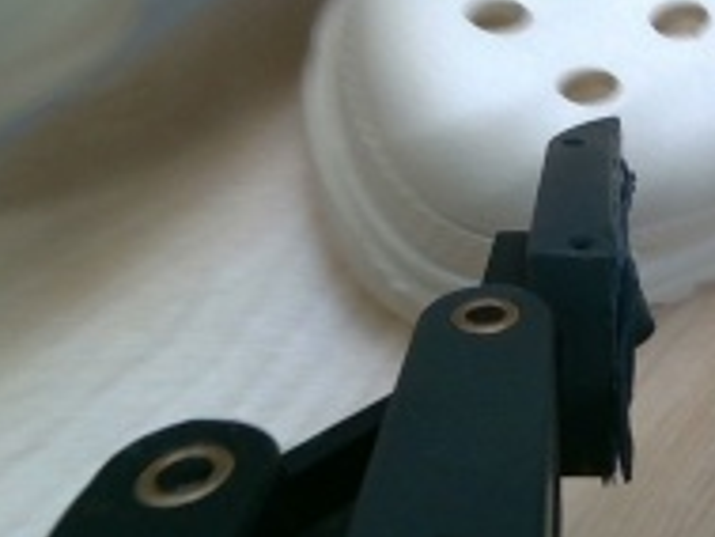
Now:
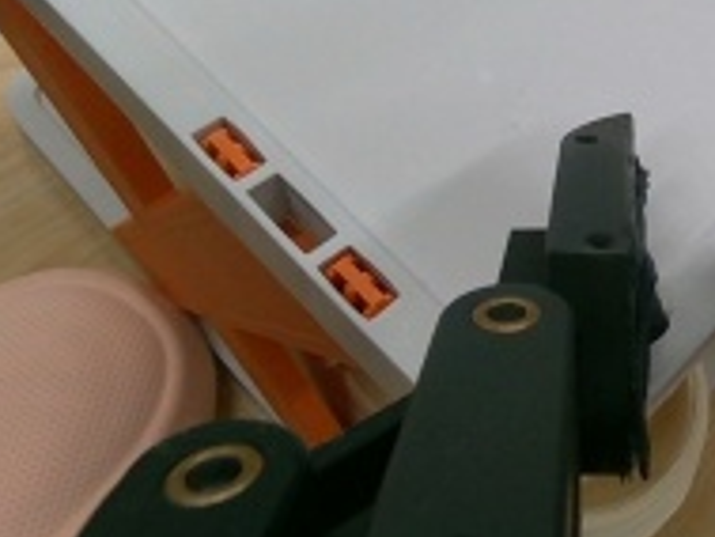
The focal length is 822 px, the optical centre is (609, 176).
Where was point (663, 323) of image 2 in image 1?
on the gripper
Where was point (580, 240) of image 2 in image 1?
on the gripper
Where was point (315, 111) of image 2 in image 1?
out of view
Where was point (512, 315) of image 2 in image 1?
on the gripper
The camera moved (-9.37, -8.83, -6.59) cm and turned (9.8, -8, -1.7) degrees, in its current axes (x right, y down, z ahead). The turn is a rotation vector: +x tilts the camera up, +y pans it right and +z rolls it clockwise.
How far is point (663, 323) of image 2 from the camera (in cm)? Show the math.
Match in image 1: it moves with the camera, so can't triangulate
Depth: about 9.1 cm
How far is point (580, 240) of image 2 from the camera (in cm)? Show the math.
Match in image 1: it moves with the camera, so can't triangulate
Depth: about 7.6 cm
